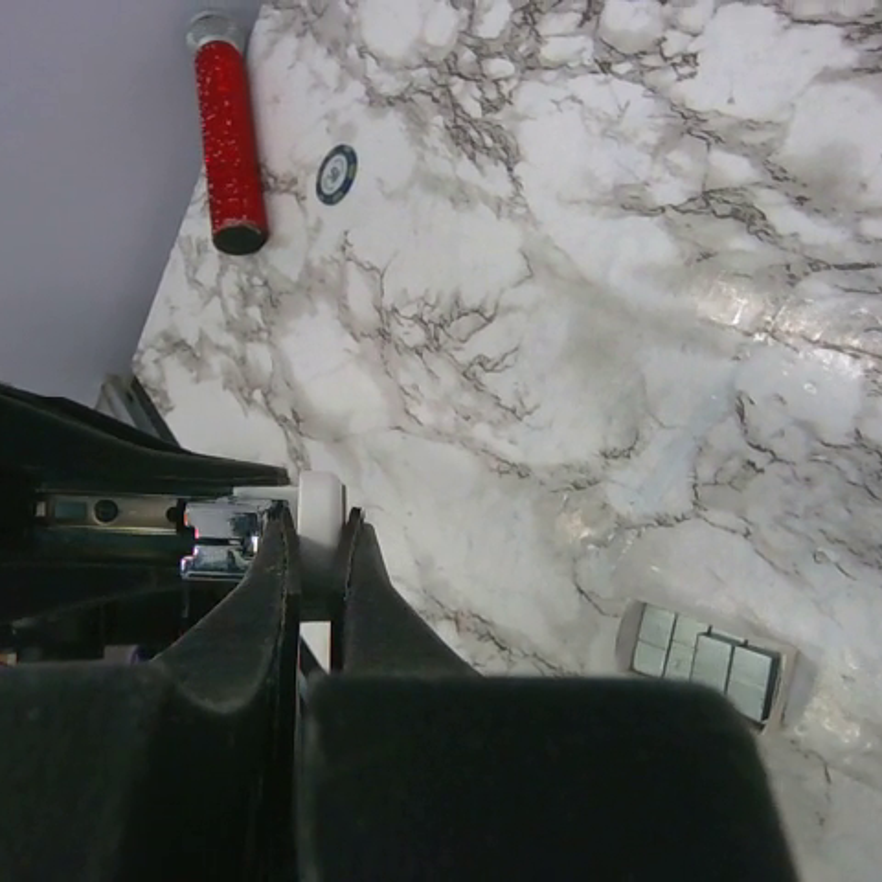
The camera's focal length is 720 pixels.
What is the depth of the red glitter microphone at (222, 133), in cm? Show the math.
Physical size ≈ 3.9 cm
Endpoints: (203, 136), (254, 129)
Size in pixels = sqrt((254 - 203)^2 + (136 - 129)^2) = 51 px
Depth = focal length * physical size / size in pixels = 720 * 3.9 / 51 = 55.1 cm
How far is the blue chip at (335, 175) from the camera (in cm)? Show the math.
Physical size ≈ 3.8 cm
Endpoints: (323, 200), (349, 148)
Size in pixels = sqrt((349 - 323)^2 + (200 - 148)^2) = 58 px
Depth = focal length * physical size / size in pixels = 720 * 3.8 / 58 = 47.2 cm
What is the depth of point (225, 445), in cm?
54.3
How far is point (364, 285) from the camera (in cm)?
44.1
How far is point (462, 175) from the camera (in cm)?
39.0
